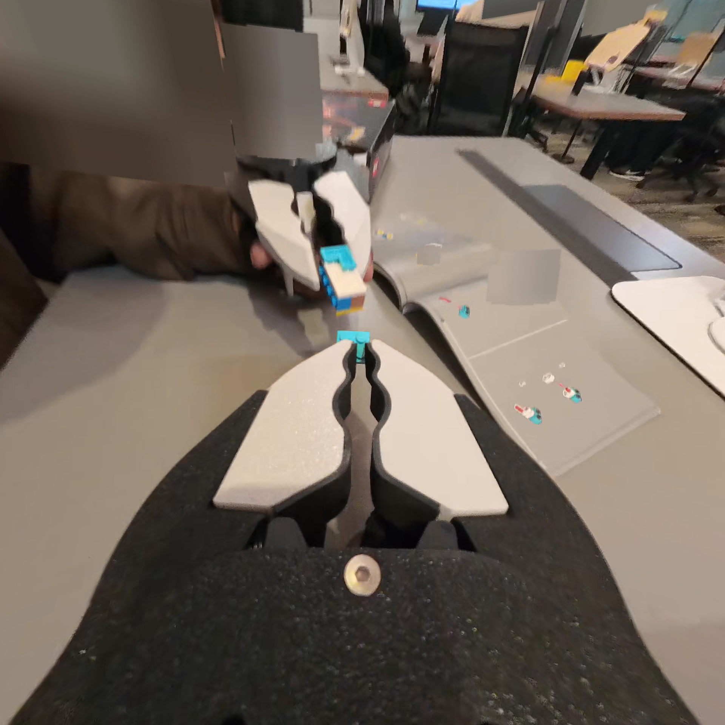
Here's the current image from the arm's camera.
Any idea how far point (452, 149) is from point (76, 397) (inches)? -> Approximately 28.9 inches
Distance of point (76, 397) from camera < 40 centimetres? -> Yes
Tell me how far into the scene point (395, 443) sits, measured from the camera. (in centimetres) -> Approximately 7.9 centimetres
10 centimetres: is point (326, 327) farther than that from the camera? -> Yes
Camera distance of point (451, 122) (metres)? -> Approximately 1.950 metres
